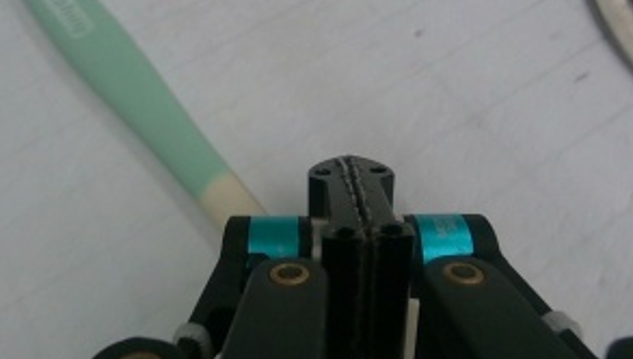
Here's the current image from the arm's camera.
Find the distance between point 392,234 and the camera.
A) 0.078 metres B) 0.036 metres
A) 0.078 metres
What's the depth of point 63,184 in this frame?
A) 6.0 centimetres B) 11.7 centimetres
B) 11.7 centimetres
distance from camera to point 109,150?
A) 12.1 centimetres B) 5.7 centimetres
A) 12.1 centimetres
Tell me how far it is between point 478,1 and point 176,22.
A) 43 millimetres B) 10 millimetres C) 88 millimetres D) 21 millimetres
C) 88 millimetres
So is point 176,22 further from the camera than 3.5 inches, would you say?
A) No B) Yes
B) Yes
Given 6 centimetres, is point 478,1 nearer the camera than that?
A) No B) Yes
A) No
